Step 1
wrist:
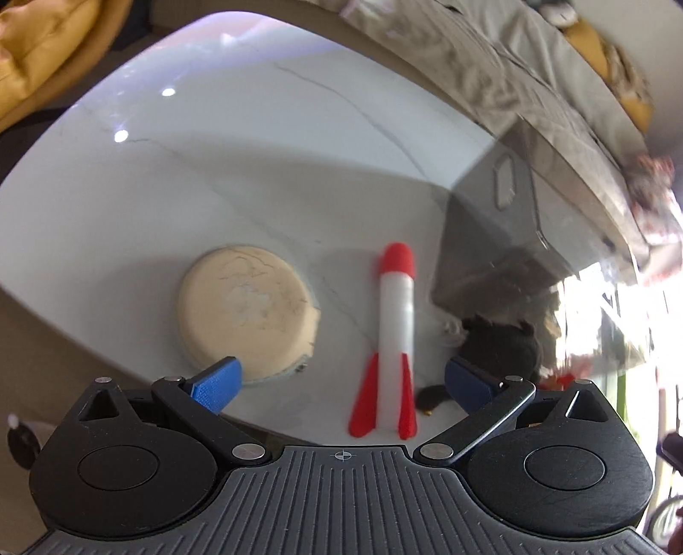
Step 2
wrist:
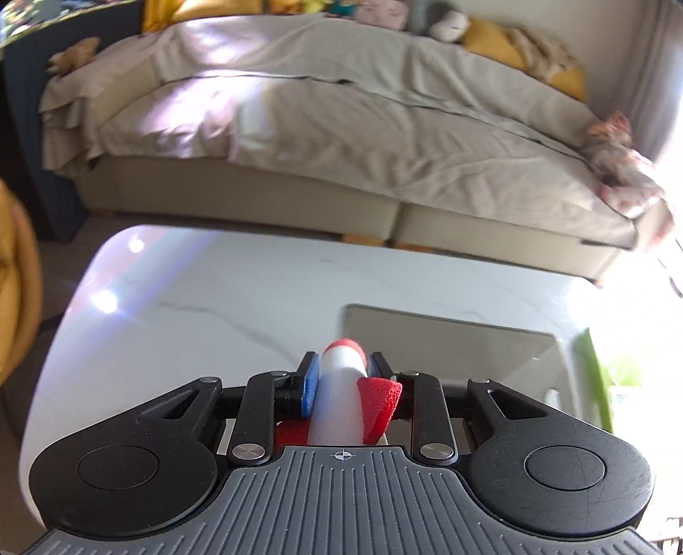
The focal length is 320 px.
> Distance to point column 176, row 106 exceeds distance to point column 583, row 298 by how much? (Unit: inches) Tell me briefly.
About 8.8 inches further away.
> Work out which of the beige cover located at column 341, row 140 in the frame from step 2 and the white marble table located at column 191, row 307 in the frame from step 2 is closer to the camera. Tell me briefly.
the white marble table
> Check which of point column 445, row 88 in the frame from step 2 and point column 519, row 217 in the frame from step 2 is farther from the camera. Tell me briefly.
My answer is point column 445, row 88 in the frame from step 2.
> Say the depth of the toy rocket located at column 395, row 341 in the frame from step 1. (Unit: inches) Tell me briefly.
About 10.0 inches.
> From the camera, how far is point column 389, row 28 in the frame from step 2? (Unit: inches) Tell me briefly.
41.6 inches from the camera.
